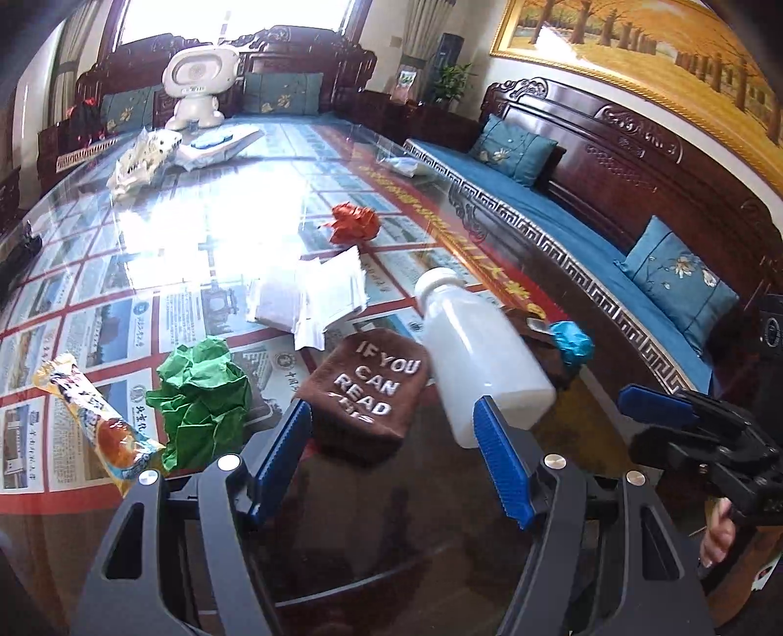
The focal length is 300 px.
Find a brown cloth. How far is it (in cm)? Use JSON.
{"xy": [364, 386], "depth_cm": 17.2}
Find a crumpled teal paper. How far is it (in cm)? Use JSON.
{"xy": [572, 342], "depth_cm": 22.8}
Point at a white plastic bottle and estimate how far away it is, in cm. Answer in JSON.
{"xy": [477, 356], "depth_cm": 15.4}
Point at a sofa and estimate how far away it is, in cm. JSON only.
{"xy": [553, 225], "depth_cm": 94.6}
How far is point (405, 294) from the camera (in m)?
0.266
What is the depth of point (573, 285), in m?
0.399
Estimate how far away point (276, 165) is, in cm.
44.7
